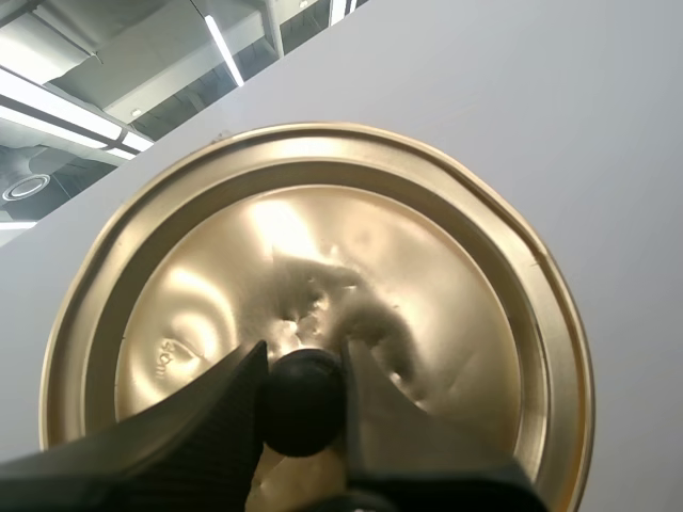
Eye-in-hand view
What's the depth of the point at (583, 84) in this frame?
0.387 meters from the camera.
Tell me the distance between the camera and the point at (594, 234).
I'd estimate 0.363 meters.
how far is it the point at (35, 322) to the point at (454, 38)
Straight line: 0.464 meters.
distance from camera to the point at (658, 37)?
0.393 meters from the camera.
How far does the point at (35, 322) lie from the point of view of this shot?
Depth: 0.357 meters.
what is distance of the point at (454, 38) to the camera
That's 0.405 meters.
